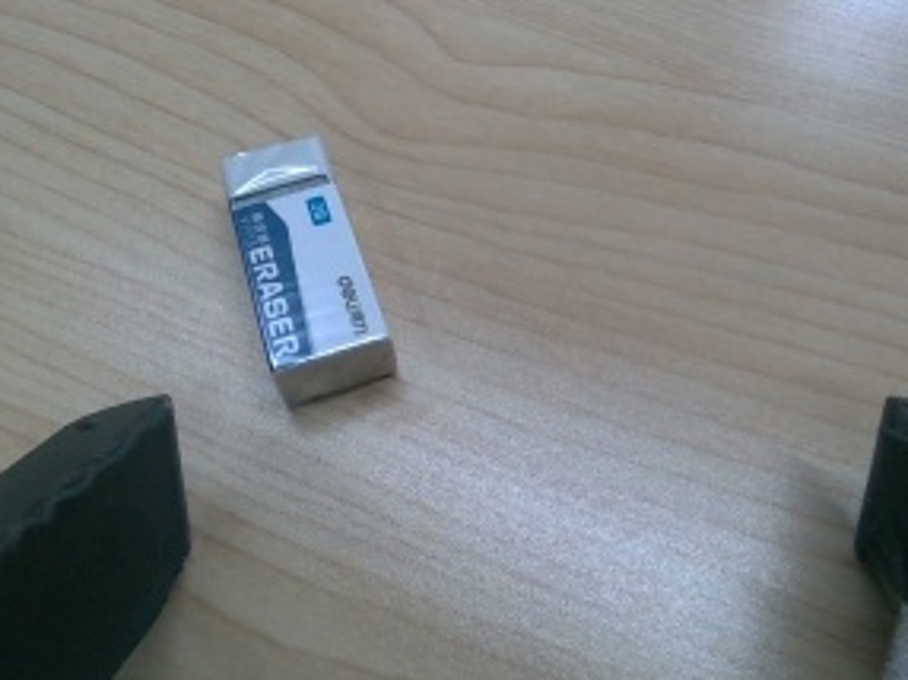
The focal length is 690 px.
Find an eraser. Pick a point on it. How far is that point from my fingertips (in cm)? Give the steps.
Where the fingertips would meet: pixel (513, 421), depth ~ 11.2 cm
Eraser: pixel (312, 293), depth ~ 10.2 cm
Ahead = object depth - fingertip depth = 10.2 - 11.2 = -1.0 cm
Right of the fingertips ~ -3.1 cm
Down from the fingertips ~ -1.9 cm
Total distance = sqrt(ahead**2 + right**2 + down**2) = sqrt((-1.0)**2 + (-3.1)**2 + (-1.9)**2) = 3.8 cm
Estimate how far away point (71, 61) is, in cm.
14.2
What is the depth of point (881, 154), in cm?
12.9
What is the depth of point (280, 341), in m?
0.10
